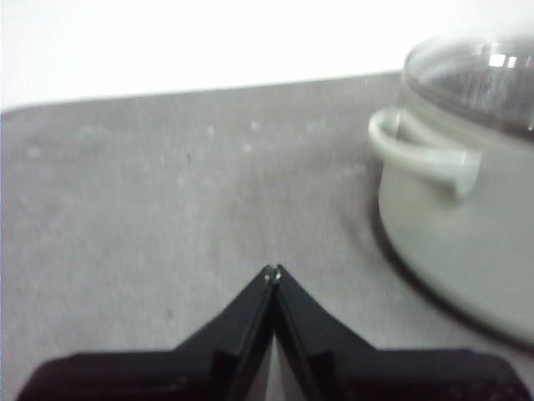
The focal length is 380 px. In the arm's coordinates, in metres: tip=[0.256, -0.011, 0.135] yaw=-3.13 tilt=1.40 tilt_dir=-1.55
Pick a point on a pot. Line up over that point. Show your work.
Pot: at (455, 142)
Spot straight below the gripper: below the picture
Error right in the picture ≈ 0.099 m
Error up in the picture ≈ 0.094 m
Picture right, in the arm's axes = (cos(yaw), sin(yaw)) = (cos(-3.13), sin(-3.13)) = (-1.000, -0.012)
Picture up, in the arm's axes = (-sin(yaw), cos(yaw)) = (0.012, -1.000)
Move = error right · picture right + error up · picture up = 0.099 · (-1.000, -0.012) + 0.094 · (0.012, -1.000) = (-0.098, -0.095) m
Goal = tip + move = (0.256, -0.011) + (-0.098, -0.095) = (0.158, -0.106) m
Length of the move = √((-0.098)² + (-0.095)²) = 0.136 m
Lined up before the move (within 0.02 m)? 0.136 ≥ 0.02, so no
